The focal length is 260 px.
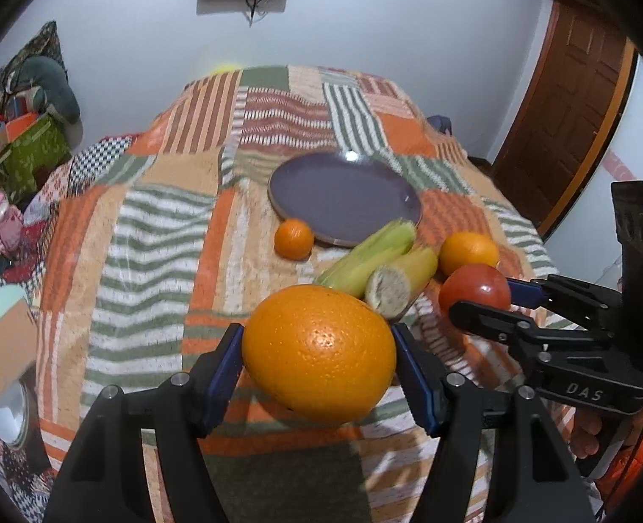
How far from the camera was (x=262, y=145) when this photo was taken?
0.40 meters

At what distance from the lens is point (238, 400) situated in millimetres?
147

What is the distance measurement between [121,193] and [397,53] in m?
1.51

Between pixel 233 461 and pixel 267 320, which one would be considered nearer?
pixel 267 320

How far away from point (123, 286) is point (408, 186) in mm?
368

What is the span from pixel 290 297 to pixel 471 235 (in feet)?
0.66

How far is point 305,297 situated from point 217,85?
1.747 ft

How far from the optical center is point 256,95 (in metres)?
0.43

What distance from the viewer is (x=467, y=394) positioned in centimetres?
6.2

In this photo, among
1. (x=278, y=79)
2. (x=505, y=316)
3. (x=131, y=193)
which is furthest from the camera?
(x=278, y=79)

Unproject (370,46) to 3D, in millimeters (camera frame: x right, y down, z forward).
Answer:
(264, -1133, 1012)

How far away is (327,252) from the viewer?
0.26 metres

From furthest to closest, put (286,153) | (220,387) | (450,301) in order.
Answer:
(286,153), (450,301), (220,387)

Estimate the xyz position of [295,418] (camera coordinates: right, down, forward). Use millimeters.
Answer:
(-16, 99, 142)

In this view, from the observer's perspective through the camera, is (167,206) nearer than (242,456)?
No

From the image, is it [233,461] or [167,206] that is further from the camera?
[167,206]

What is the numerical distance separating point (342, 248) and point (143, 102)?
4.504ft

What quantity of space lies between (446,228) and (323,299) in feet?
0.86

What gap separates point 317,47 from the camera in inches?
38.27

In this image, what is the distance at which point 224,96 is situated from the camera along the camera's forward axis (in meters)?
0.41

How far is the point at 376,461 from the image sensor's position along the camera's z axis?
0.12 m

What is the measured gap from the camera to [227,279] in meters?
0.22

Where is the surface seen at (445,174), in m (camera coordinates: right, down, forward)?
(0.217, -0.151, 0.400)
